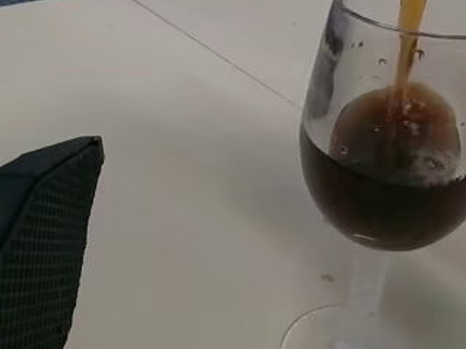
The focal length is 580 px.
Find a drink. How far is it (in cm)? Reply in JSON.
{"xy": [386, 186], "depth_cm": 19.7}
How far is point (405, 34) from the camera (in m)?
0.18
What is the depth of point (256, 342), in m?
0.28
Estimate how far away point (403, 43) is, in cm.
18.5
